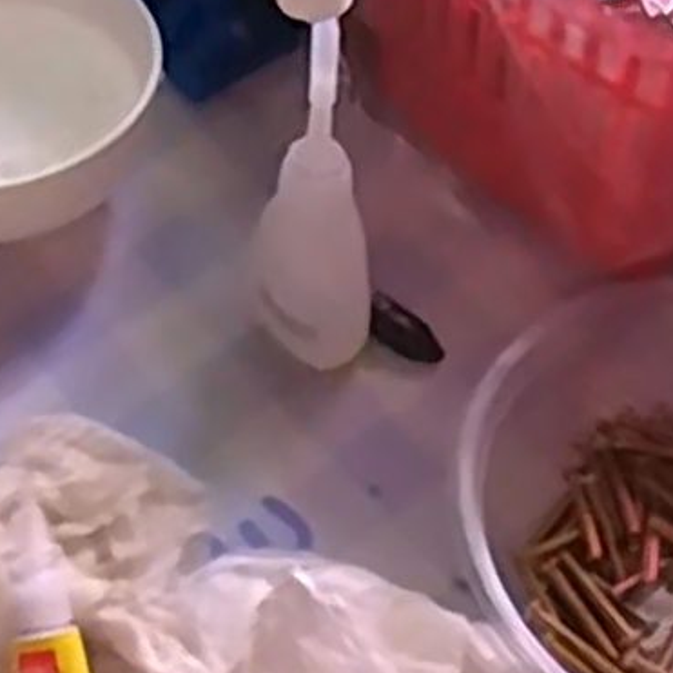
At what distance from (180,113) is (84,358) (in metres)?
0.088

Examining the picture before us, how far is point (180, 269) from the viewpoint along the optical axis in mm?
370

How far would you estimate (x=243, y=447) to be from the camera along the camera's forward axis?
339 mm

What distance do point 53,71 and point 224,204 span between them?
5.8 cm

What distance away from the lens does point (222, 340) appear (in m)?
0.357

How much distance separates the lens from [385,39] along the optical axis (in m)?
0.372

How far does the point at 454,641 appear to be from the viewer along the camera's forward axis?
29.7 cm

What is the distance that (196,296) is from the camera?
0.364 meters

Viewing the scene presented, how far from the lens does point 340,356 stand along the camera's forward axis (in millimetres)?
346

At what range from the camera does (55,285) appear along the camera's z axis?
1.199ft

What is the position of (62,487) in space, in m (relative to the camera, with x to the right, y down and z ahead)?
(-0.061, 0.034, 0.304)

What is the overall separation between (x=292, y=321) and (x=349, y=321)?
0.014 meters

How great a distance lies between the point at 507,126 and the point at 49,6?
0.131 m

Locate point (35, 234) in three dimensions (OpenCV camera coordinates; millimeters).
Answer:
(-79, -27, 361)

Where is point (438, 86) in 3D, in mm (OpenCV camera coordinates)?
(27, -68, 370)

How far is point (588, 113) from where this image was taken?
324mm

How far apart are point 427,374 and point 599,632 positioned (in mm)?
84
